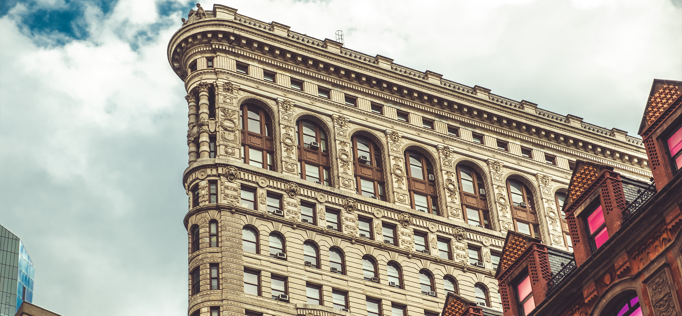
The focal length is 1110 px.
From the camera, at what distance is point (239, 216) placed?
248 feet

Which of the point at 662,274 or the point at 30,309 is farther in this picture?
the point at 30,309

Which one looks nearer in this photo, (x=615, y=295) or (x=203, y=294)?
(x=615, y=295)

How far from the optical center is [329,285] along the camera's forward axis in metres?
75.8

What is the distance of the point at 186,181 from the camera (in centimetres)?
7850

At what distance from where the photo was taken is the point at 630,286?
1436 inches

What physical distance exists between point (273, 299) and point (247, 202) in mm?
7921

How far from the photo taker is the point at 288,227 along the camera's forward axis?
77.0 meters

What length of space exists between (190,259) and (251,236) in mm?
4407

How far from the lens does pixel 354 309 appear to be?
75.4 m

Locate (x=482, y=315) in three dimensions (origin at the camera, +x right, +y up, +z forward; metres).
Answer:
(5.62, -6.25, 44.19)

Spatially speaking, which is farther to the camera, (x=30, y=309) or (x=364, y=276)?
(x=364, y=276)

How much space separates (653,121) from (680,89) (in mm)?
1479

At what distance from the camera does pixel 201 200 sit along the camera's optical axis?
249 ft

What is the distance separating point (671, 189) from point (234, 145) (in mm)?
47539

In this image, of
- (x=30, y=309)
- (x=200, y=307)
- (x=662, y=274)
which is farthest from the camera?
(x=200, y=307)

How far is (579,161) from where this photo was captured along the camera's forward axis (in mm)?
41938

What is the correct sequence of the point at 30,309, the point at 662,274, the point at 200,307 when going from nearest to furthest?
1. the point at 662,274
2. the point at 30,309
3. the point at 200,307

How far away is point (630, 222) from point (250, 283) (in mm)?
39350

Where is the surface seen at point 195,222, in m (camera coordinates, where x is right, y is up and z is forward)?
(-9.83, -4.38, 75.06)

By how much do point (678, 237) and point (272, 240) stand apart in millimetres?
43632

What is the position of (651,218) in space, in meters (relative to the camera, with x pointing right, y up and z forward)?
(10.14, -1.97, 36.38)

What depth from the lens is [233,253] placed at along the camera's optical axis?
72938 millimetres
